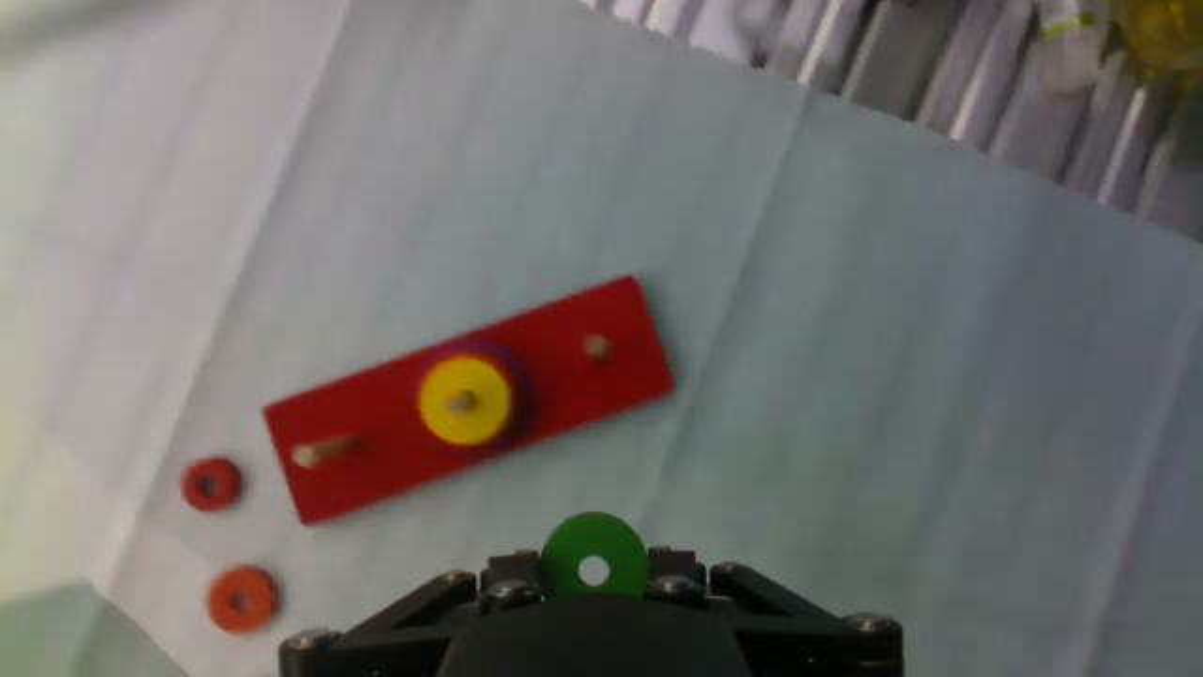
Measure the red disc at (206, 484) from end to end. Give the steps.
Real size ≈ 2.2 cm
Edge pixels: (183, 484), (241, 484)
Size in the image = 241 - 183 = 58 px
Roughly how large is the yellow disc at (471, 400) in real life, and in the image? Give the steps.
Real size ≈ 3.5 cm
Edge pixels: (420, 400), (514, 400)
Size in the image = 514 - 420 = 94 px
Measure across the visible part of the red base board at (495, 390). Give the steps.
Real size ≈ 15.2 cm
Edge pixels: (283, 467), (654, 334)
Size in the image = √((654 - 283)² + (467 - 334)²) = 394 px
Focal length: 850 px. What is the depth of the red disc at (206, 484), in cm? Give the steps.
Distance from the camera = focal length · real size / size in the image = 850 · 2.2 / 58 = 32.2 cm
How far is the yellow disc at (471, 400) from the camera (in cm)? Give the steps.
Distance from the camera = focal length · real size / size in the image = 850 · 3.5 / 94 = 31.6 cm
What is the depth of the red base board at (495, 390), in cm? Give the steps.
Distance from the camera = focal length · real size / size in the image = 850 · 15.2 / 394 = 32.8 cm
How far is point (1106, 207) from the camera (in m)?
0.343
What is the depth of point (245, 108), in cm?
34.3
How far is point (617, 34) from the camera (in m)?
0.346
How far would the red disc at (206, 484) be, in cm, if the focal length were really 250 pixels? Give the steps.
Distance from the camera = focal length · real size / size in the image = 250 · 2.2 / 58 = 9.5 cm
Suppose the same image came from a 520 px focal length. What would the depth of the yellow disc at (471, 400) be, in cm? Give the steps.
Distance from the camera = focal length · real size / size in the image = 520 · 3.5 / 94 = 19.4 cm
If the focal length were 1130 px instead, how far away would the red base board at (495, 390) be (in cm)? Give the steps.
Distance from the camera = focal length · real size / size in the image = 1130 · 15.2 / 394 = 43.6 cm
